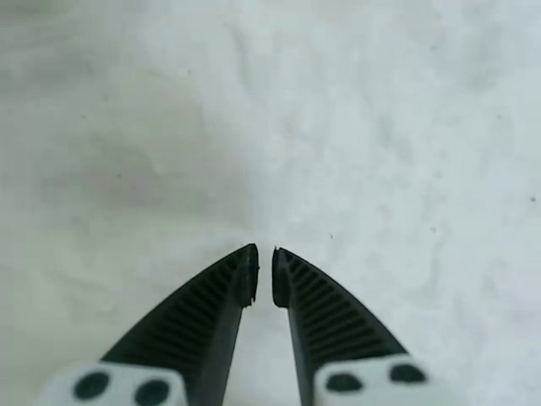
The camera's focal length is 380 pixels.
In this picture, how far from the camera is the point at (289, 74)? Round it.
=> Maybe 0.11 metres.
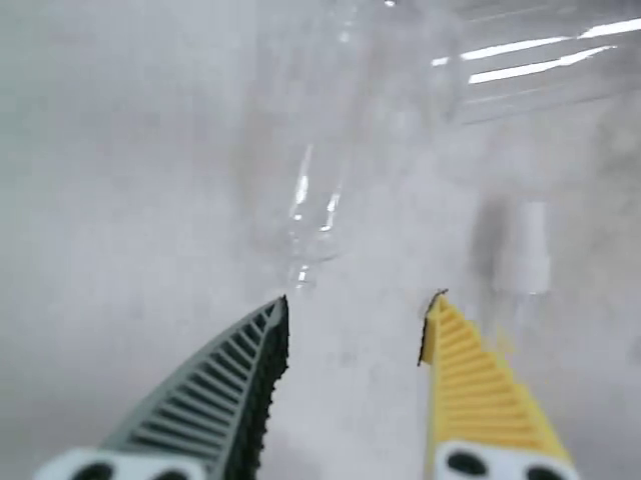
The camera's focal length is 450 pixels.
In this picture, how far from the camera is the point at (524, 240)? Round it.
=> Maybe 0.21 metres.
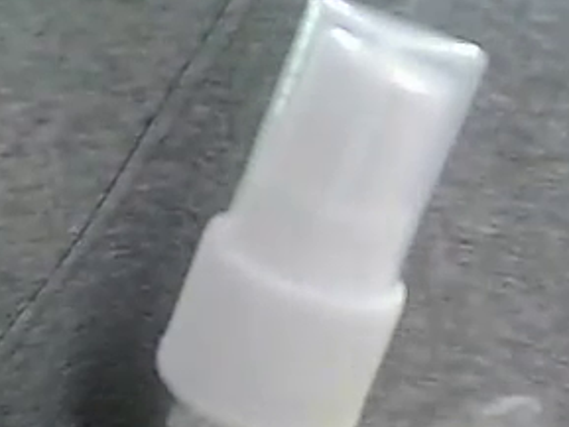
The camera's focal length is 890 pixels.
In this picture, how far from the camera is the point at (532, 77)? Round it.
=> Maybe 0.26 metres.
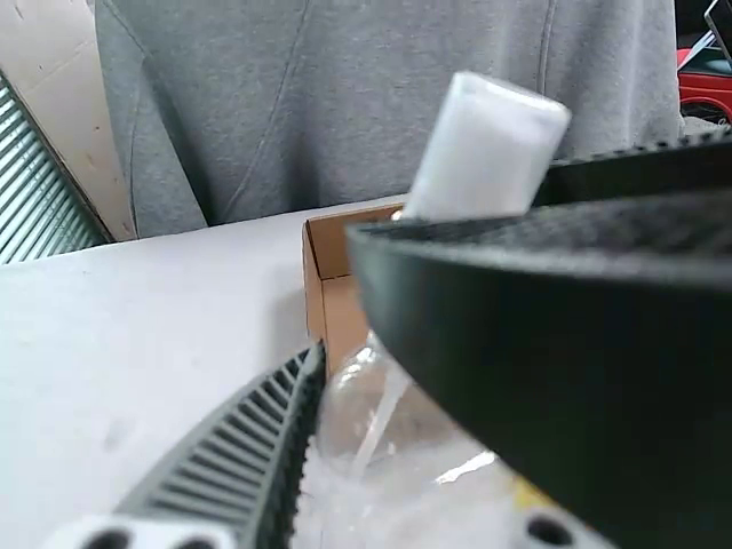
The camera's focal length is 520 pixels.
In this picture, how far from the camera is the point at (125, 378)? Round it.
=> Maybe 0.38 metres.
